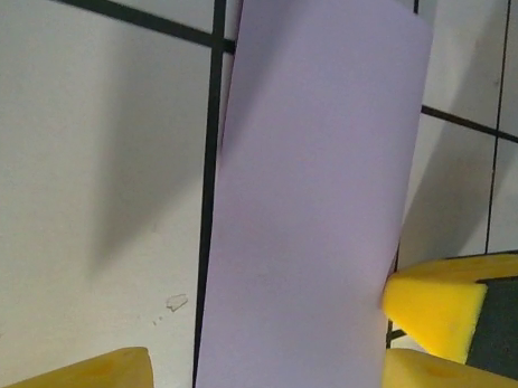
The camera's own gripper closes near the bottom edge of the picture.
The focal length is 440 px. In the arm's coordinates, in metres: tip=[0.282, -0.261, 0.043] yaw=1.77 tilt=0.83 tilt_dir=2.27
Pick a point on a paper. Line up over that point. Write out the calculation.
Paper: pixel (331, 65)
Spot straight below the gripper: (176, 327)
Error right in the picture ≈ 0.062 m
Error up in the picture ≈ 0.077 m
Picture right, in the arm's axes = (cos(yaw), sin(yaw)) = (cos(1.77), sin(1.77)) = (-0.198, 0.980)
Picture up, in the arm's axes = (-sin(yaw), cos(yaw)) = (-0.980, -0.198)
Move = error right × picture right + error up × picture up = 0.062 × (-0.198, 0.980) + 0.077 × (-0.980, -0.198) = (-0.088, 0.046) m
Goal = tip + move = (0.282, -0.261) + (-0.088, 0.046) = (0.194, -0.215) m
Distance to move = √((-0.088)² + 0.046²) = 0.099 m
Lined up before moving (within 0.02 m)? 0.099 ≥ 0.02, so no
